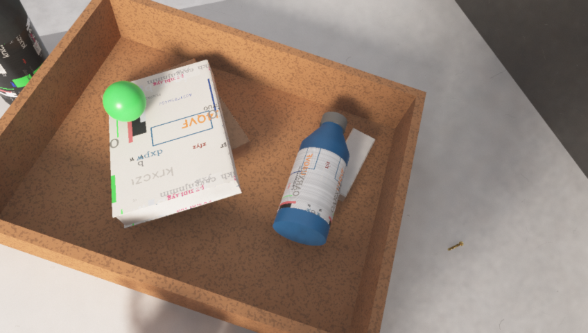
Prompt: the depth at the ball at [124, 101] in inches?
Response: 17.1 inches

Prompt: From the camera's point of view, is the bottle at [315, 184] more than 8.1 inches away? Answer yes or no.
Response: yes

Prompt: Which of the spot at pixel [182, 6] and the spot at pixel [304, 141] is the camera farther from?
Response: the spot at pixel [182, 6]

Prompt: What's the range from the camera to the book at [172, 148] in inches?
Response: 17.3 inches

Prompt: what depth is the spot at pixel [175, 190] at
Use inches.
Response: 16.2 inches

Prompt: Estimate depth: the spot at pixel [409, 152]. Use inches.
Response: 18.2 inches

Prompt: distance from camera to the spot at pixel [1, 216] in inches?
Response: 17.5 inches

